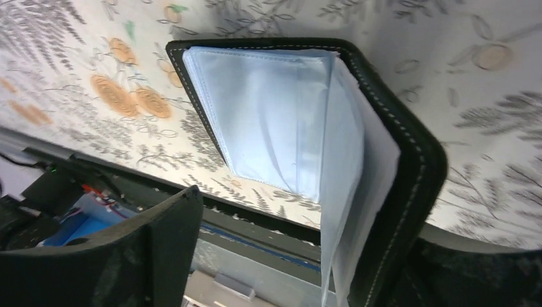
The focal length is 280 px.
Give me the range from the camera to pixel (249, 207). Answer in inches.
Estimated at 10.5 inches.

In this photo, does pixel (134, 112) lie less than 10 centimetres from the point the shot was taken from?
No.

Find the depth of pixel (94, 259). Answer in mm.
Maybe 62 millimetres.

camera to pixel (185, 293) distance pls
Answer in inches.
Around 24.9 inches.

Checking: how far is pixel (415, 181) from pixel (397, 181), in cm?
Just about 0.5 centimetres.

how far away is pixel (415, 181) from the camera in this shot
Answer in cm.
Maybe 5.7 centimetres.

